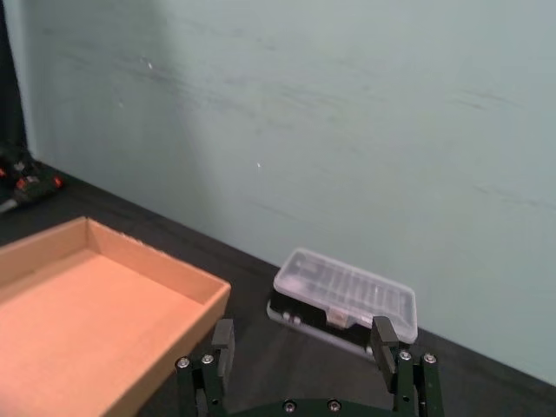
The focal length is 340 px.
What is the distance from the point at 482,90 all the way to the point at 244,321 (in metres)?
0.510

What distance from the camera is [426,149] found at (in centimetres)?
60.2

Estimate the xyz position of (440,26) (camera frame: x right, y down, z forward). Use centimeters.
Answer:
(26.1, -29.2, 54.1)

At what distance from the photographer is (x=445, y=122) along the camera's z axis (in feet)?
1.896

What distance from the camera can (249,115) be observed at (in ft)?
2.362

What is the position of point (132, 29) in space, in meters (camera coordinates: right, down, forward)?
(-0.331, -0.410, 0.775)

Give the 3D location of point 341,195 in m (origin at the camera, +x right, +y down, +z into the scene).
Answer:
(0.130, -0.027, 0.692)

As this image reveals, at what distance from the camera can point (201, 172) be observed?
812 mm

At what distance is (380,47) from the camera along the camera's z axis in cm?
58.5

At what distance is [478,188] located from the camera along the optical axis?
1.928ft

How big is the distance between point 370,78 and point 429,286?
0.414 m

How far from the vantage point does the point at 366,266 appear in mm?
718

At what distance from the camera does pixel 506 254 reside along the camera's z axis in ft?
1.969

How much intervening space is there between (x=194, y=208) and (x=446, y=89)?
0.602m

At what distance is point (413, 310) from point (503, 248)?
34.2 centimetres

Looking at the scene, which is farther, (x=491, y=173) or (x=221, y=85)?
(x=221, y=85)

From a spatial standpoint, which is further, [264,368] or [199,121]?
[199,121]

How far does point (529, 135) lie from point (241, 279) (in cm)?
50.0

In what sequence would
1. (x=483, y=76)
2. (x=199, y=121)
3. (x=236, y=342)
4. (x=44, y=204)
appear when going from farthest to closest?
(x=199, y=121) → (x=483, y=76) → (x=44, y=204) → (x=236, y=342)

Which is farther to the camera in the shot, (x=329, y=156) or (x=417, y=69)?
(x=329, y=156)

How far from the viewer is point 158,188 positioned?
0.884m

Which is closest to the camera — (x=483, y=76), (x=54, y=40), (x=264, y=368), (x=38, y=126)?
(x=264, y=368)

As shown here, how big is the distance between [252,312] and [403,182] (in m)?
0.398
